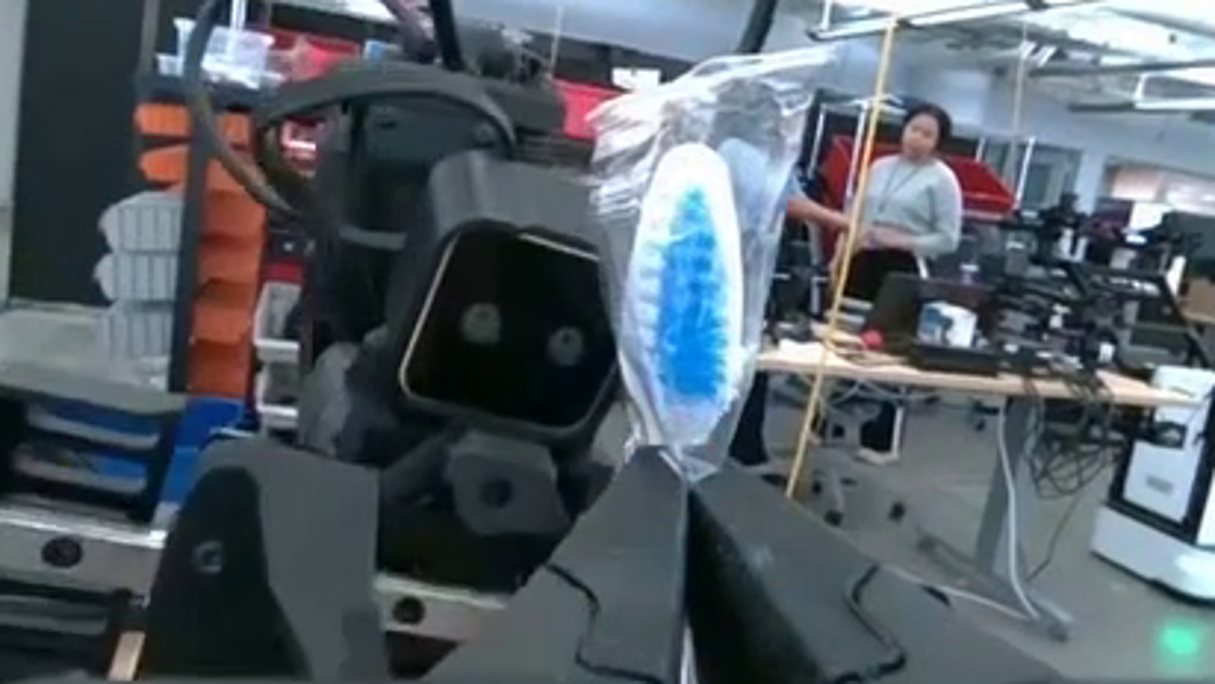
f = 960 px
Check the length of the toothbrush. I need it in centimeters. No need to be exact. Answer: That's around 3 cm.
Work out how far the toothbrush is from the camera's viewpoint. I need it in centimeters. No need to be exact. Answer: 10 cm, roughly.
